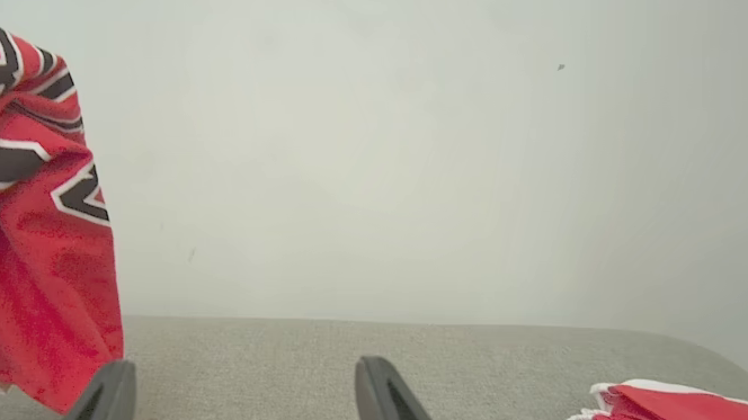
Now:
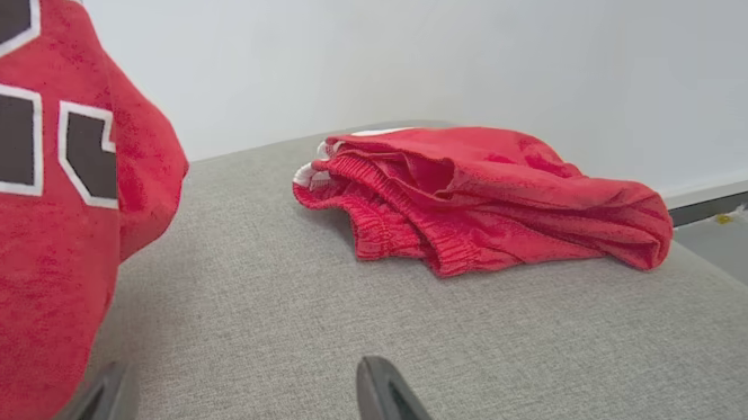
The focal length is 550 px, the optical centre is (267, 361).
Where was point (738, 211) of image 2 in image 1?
out of view
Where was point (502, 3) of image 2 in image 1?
out of view
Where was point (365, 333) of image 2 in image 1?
out of view
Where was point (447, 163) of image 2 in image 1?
out of view
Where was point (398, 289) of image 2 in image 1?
out of view
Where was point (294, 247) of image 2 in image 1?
out of view
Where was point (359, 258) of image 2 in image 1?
out of view
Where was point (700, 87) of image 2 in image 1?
out of view
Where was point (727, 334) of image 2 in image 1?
out of view
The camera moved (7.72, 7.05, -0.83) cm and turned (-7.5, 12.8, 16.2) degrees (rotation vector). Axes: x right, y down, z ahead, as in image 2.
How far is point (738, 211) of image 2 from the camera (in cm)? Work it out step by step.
In image 1: out of view, so can't triangulate
Estimated depth ≈ 91.0 cm
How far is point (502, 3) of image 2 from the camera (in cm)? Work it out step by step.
In image 1: out of view, so can't triangulate
Estimated depth ≈ 65.0 cm
